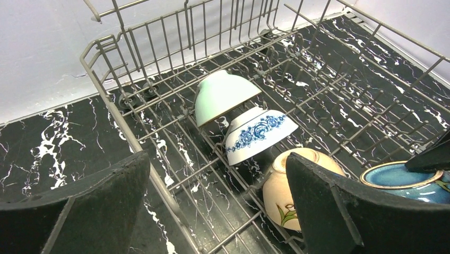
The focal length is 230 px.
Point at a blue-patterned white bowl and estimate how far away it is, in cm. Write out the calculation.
Location: (261, 126)
Endpoints: (225, 147), (283, 114)
Size in the image = sqrt((283 - 225)^2 + (147 - 114)^2) = 67 px
Real size ≈ 9.4 cm
Depth = focal length * real size / size in the image = 230 * 9.4 / 67 = 32.3 cm
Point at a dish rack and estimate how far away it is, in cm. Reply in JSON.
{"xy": [150, 63], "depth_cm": 46.0}
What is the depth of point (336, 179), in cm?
9.6
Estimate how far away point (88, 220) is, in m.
0.081
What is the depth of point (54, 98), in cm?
46.7
